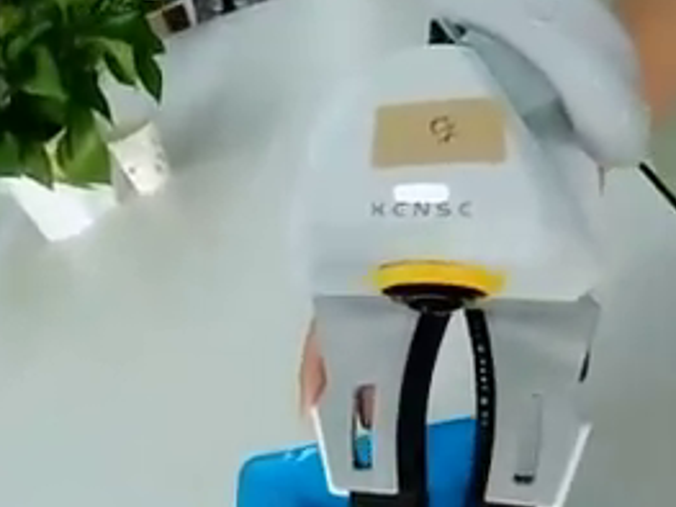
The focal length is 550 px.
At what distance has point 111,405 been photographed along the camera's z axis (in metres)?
0.373

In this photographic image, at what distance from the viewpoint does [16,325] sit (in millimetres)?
515

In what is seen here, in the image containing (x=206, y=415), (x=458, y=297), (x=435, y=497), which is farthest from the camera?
(x=206, y=415)

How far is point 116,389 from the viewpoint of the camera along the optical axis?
1.262ft

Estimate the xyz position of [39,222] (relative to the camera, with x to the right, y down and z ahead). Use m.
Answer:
(-0.379, -0.056, 0.620)

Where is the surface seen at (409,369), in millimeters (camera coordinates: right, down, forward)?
(21, 34, 155)

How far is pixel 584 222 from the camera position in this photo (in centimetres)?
11.1

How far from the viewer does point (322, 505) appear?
256 mm

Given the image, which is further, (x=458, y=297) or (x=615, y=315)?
(x=615, y=315)

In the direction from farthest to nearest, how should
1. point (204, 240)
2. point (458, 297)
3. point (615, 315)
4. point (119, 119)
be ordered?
point (119, 119) > point (204, 240) > point (615, 315) > point (458, 297)

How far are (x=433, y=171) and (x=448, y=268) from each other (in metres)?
0.019

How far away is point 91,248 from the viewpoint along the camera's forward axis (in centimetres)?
58.3

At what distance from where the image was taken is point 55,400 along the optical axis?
1.312 ft

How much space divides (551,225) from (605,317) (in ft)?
0.809

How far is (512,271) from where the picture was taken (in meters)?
0.104

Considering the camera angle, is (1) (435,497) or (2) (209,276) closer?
(1) (435,497)

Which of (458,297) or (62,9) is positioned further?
(62,9)

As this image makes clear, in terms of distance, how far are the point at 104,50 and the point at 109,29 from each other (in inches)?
0.92

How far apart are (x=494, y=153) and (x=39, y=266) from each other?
2.104 feet

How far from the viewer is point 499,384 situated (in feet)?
0.484

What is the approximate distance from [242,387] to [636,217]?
315 mm

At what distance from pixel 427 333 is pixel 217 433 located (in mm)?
216

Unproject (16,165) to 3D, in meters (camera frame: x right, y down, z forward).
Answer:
(-0.315, -0.099, 0.464)
